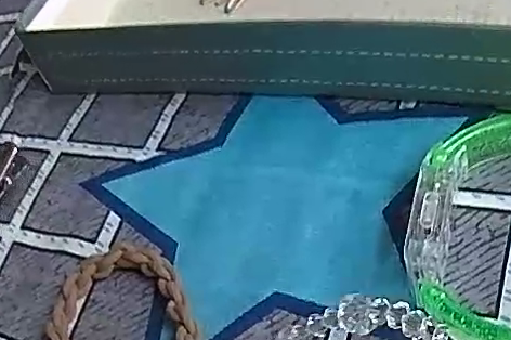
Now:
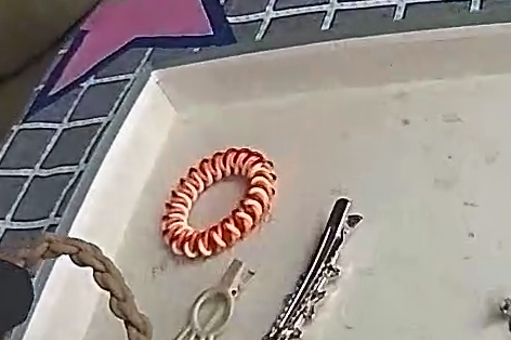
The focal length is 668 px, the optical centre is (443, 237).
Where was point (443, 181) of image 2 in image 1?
out of view
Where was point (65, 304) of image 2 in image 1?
out of view
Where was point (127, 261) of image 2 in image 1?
out of view
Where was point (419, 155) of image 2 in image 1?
out of view
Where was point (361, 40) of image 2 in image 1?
out of view
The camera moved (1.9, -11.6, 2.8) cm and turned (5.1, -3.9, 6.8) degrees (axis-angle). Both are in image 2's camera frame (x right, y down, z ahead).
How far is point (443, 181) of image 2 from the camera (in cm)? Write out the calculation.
Match in image 1: out of view, so can't triangulate
Depth ≈ 27.0 cm
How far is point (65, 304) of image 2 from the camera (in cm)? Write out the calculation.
Match in image 1: out of view, so can't triangulate
Depth ≈ 25.3 cm
